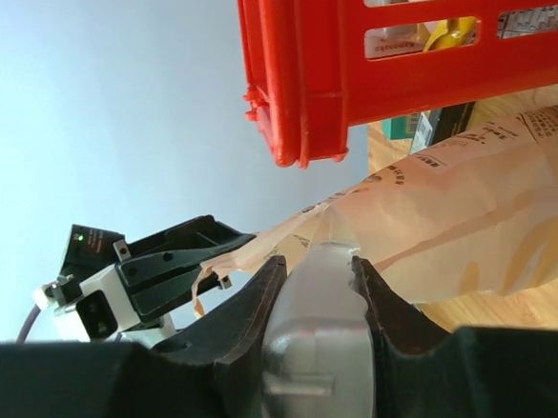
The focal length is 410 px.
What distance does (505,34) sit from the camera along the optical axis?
14.3 cm

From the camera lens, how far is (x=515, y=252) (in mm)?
229

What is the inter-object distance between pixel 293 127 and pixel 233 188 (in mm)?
814

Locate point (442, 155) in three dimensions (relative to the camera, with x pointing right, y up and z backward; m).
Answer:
(0.100, 0.033, -0.243)

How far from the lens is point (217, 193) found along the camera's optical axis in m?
0.94

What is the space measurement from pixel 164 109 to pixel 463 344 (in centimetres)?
89.1

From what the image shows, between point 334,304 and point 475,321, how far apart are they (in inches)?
18.66

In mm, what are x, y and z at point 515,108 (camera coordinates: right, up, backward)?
(223, 95, -364)

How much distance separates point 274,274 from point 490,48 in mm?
111

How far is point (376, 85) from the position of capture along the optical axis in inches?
5.28

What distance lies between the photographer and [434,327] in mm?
78

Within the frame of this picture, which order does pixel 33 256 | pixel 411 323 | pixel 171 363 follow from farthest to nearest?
1. pixel 33 256
2. pixel 411 323
3. pixel 171 363

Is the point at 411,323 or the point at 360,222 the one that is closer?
the point at 411,323

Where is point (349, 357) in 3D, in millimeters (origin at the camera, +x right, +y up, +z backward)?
(14, -29, -78)

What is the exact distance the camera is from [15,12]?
78.3cm

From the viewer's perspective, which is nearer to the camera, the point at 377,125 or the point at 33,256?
the point at 377,125

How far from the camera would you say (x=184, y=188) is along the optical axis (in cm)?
92.8

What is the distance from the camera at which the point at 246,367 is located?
7.0 centimetres

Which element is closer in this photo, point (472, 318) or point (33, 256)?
point (472, 318)

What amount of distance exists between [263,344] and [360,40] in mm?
95

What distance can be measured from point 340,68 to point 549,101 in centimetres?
28.7

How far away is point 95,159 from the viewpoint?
0.89 metres

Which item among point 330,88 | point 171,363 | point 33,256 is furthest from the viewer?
point 33,256
